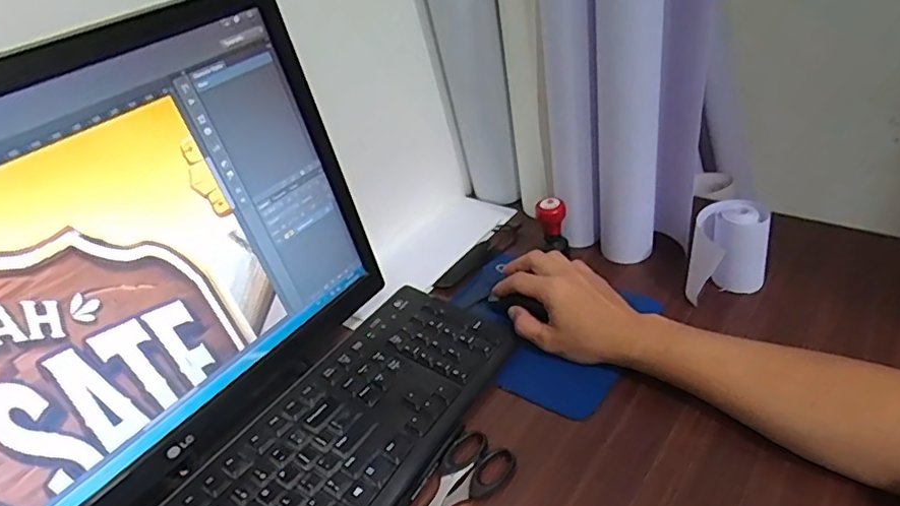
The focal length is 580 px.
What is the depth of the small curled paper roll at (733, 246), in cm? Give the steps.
Endpoints: (728, 199), (728, 292)
Actual span ≈ 9.5 cm
Apparent span = 292 - 199 = 93 px
Depth = focal length * actual span / apparent span = 580 * 9.5 / 93 = 59.2 cm
